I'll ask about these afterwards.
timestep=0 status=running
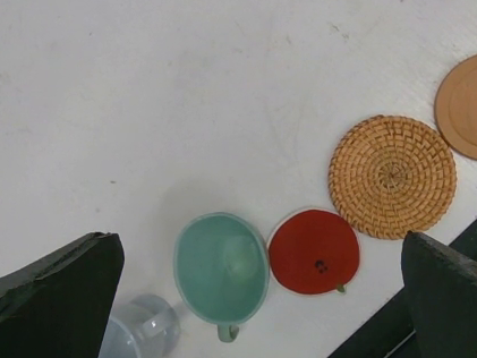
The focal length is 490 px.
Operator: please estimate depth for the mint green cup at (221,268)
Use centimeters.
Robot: approximately 46.7 cm
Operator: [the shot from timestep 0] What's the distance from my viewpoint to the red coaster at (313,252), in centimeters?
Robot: approximately 44.7 cm
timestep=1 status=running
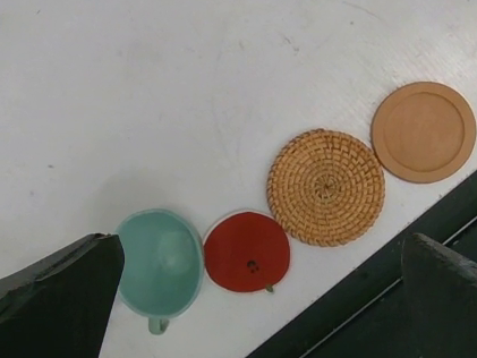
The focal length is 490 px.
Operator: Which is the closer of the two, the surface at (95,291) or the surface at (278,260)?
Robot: the surface at (95,291)
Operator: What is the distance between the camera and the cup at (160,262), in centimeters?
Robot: approximately 48.2 cm
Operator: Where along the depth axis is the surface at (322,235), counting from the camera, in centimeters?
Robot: approximately 45.1 cm
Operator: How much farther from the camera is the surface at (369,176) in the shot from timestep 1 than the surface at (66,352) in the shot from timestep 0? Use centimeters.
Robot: 32.7 cm
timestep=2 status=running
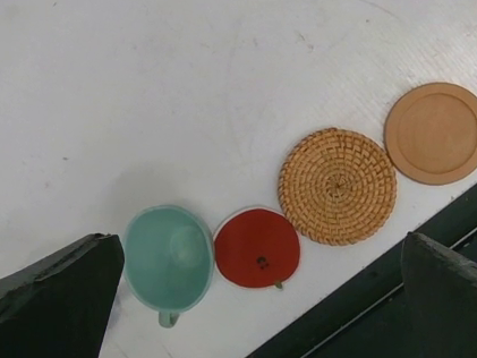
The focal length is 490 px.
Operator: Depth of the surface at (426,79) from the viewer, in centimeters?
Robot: approximately 42.9 cm
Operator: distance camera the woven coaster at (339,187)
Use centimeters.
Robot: approximately 44.9 cm
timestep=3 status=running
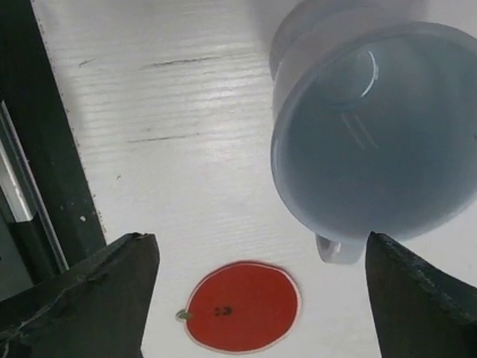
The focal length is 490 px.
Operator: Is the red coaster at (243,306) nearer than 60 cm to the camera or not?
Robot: yep
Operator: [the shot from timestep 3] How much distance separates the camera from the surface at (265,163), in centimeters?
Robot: approximately 28.3 cm
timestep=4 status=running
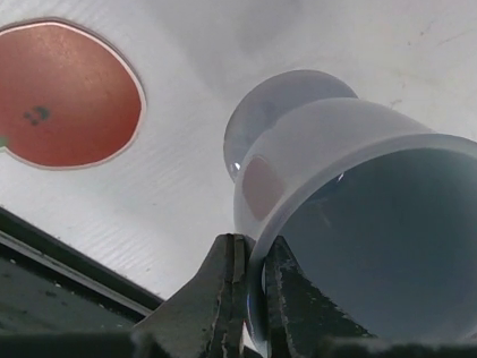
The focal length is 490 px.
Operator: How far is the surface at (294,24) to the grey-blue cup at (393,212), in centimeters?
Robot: approximately 12.0 cm
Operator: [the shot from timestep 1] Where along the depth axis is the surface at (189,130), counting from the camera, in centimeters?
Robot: approximately 47.9 cm
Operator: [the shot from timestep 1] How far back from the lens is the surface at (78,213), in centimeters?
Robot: approximately 50.7 cm
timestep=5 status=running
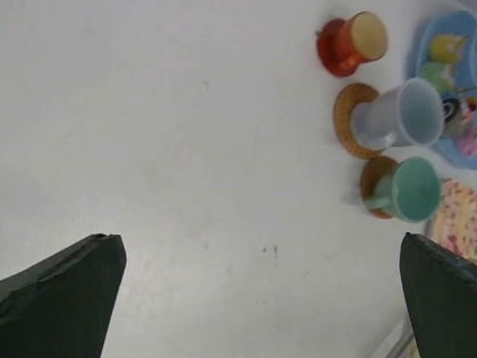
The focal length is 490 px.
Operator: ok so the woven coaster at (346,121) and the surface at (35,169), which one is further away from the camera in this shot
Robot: the woven coaster at (346,121)
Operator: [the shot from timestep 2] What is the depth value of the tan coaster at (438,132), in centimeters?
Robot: approximately 42.4 cm
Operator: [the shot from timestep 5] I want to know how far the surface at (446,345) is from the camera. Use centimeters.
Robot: approximately 10.8 cm
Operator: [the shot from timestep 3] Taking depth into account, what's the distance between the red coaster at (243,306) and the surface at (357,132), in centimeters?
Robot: approximately 16.3 cm
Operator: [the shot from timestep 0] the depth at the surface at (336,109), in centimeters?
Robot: approximately 43.9 cm
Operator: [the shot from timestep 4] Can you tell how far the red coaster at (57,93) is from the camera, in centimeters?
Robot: approximately 24.9 cm
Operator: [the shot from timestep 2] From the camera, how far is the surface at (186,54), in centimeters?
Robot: approximately 47.9 cm
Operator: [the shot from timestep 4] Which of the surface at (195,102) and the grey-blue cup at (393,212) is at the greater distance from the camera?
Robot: the surface at (195,102)
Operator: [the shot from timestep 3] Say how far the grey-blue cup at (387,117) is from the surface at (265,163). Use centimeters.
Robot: approximately 8.2 cm
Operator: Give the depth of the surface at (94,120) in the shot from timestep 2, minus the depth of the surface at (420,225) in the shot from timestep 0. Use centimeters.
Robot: 9.6 cm
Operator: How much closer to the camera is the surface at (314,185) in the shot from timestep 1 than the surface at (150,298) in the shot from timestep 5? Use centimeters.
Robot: 6.9 cm
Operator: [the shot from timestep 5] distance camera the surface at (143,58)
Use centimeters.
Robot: approximately 53.7 cm
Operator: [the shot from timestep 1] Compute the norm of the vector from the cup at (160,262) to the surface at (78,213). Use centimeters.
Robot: approximately 10.1 cm
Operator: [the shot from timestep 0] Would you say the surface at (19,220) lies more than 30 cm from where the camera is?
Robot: yep
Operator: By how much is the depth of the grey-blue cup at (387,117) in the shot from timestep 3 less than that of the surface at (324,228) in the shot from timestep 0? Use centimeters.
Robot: 21.9 cm
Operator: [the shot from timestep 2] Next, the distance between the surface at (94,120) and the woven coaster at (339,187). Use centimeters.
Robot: approximately 25.4 cm
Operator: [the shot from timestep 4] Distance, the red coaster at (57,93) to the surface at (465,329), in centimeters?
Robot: approximately 20.9 cm
